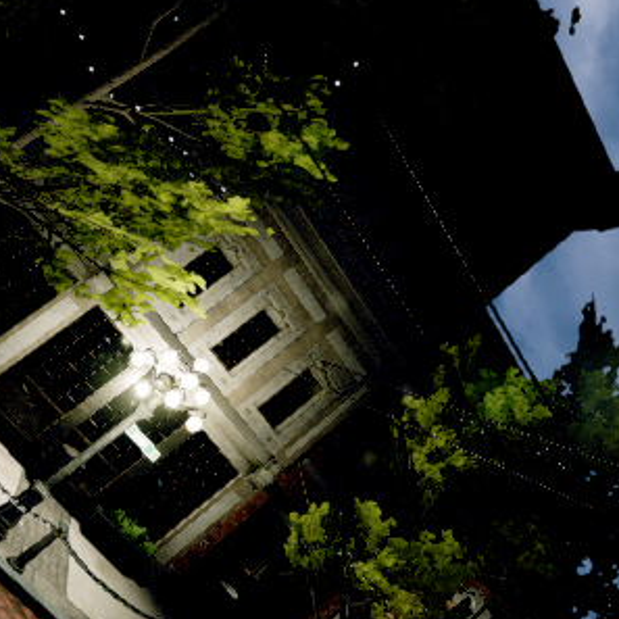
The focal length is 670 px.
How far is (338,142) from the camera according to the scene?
30.0 ft

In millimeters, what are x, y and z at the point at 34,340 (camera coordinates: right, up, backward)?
(-5010, -662, -12674)

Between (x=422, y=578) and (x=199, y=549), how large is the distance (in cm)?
564

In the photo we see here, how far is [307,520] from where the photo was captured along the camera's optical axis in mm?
12230

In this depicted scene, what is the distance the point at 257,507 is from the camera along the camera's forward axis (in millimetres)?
14483

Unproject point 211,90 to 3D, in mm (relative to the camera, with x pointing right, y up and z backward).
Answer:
(-1150, 2583, -8600)

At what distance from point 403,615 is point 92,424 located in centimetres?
705

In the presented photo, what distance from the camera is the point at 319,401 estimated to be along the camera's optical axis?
14591 millimetres

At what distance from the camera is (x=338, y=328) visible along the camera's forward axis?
1448 centimetres

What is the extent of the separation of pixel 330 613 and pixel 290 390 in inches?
220

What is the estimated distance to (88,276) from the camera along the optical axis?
13.1 metres

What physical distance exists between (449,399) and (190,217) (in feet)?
19.9

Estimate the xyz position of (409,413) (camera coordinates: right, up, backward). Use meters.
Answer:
(1.79, -1.88, -11.54)

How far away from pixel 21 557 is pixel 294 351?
6.88 m

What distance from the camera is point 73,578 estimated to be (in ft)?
34.0

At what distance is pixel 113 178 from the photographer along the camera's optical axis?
832 cm

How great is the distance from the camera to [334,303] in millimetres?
14363
